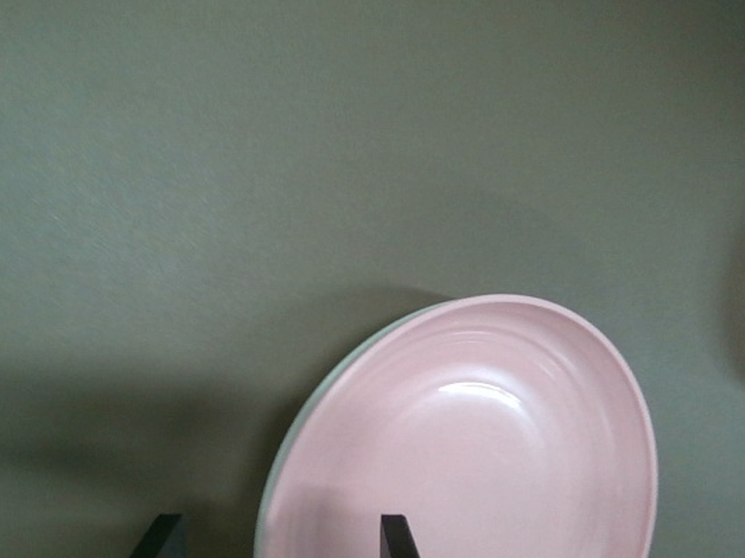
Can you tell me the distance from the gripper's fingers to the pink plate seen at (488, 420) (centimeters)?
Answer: 12.1 centimeters
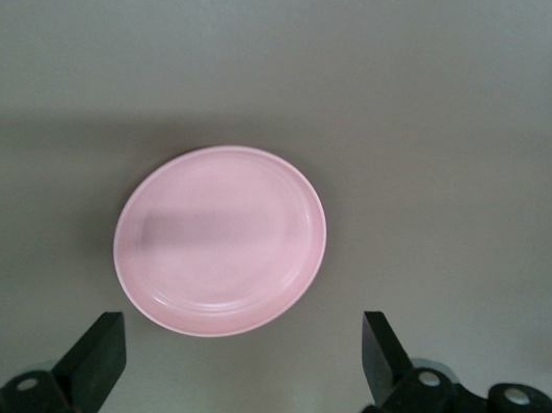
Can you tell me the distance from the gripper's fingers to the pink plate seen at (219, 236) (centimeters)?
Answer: 23.3 centimeters
